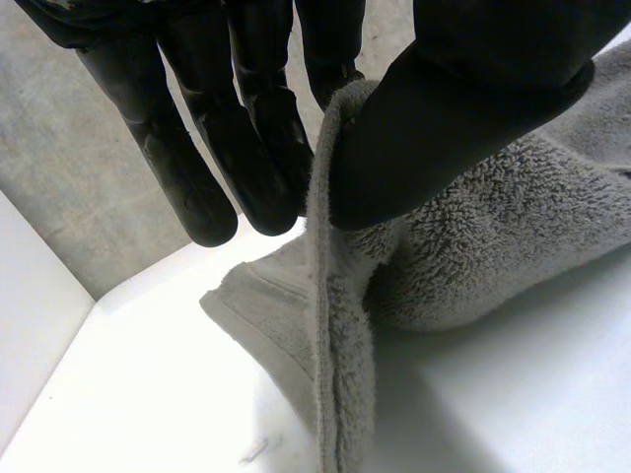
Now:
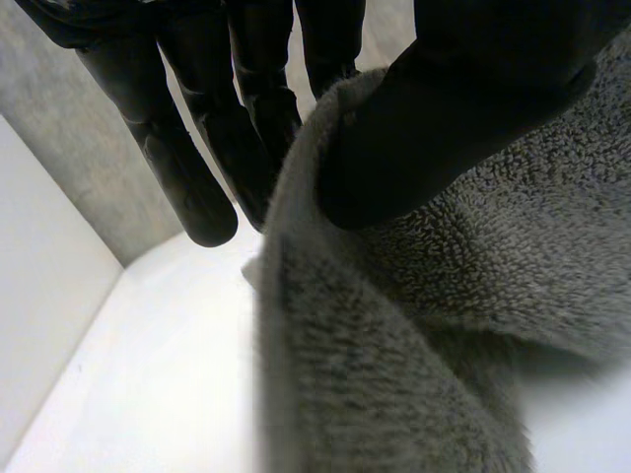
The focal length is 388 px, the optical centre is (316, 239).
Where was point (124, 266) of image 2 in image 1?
[96, 299]
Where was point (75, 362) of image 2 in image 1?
[45, 394]
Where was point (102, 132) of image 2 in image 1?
[73, 174]
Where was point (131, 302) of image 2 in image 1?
[101, 334]
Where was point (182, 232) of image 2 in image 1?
[152, 265]
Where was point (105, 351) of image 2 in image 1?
[75, 381]
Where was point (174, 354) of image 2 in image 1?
[136, 380]
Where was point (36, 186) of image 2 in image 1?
[9, 227]
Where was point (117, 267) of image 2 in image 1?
[89, 301]
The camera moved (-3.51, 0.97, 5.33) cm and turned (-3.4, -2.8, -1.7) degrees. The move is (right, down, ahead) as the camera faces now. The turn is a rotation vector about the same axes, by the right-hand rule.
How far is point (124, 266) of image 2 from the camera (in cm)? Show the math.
Same point in image 1: (96, 299)
Lens distortion: small
Corrected for the turn = (96, 299) rotated by (3.4, 2.8, 1.7) degrees = (120, 268)
Shift in x = 120 - 124 = -4 px, too small to triangulate
Depth by eye: about 68.7 cm
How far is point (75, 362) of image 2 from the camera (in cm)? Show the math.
Same point in image 1: (45, 394)
Lens distortion: small
Corrected for the turn = (45, 394) rotated by (3.4, 2.8, 1.7) degrees = (74, 356)
Shift in y = 356 - 362 = -6 px, too small to triangulate
Depth by eye: about 43.4 cm
